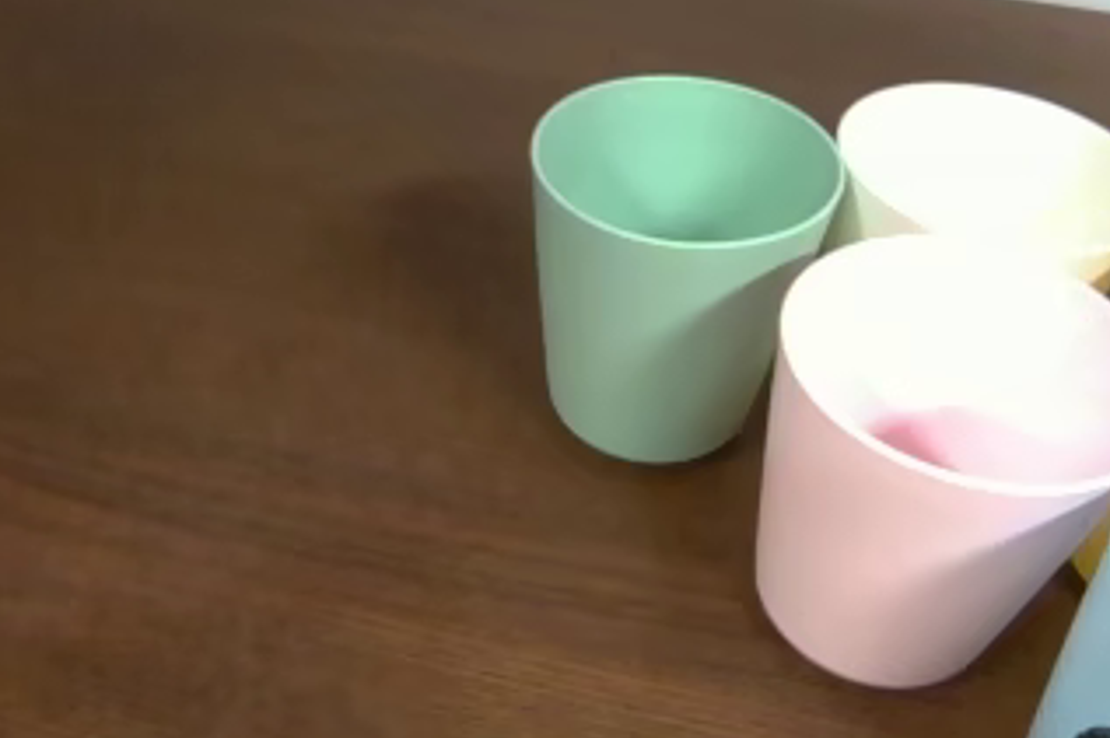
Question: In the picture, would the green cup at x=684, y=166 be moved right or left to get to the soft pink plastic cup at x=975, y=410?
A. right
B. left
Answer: A

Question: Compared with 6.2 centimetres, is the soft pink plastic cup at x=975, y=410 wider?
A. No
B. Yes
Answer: B

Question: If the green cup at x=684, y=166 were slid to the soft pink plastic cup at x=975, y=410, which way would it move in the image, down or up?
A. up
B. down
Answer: B

